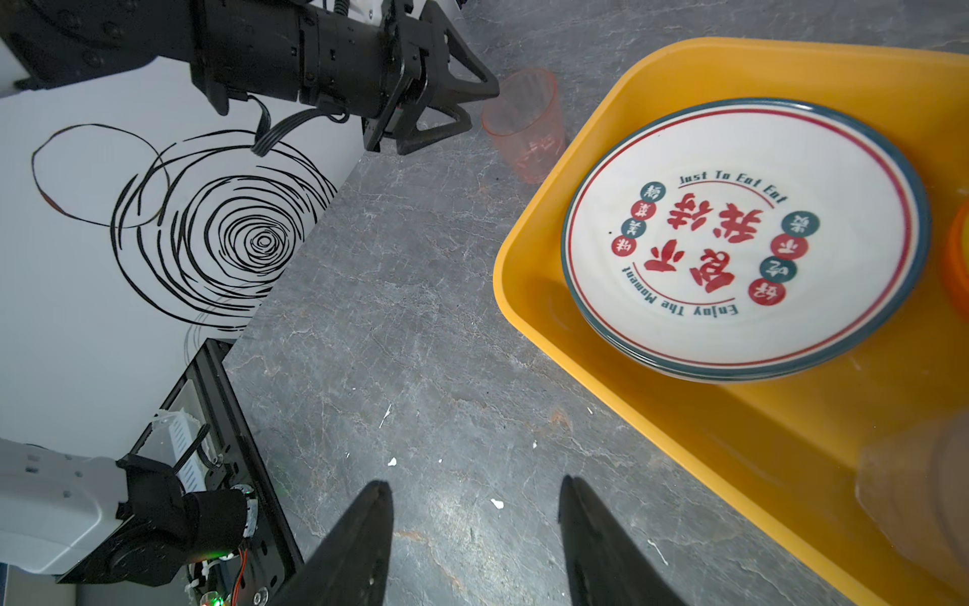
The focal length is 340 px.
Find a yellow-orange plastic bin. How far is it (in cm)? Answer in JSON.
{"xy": [768, 440], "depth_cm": 21.4}
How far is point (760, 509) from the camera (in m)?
0.16
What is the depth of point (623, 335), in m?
0.24
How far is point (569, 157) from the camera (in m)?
0.27
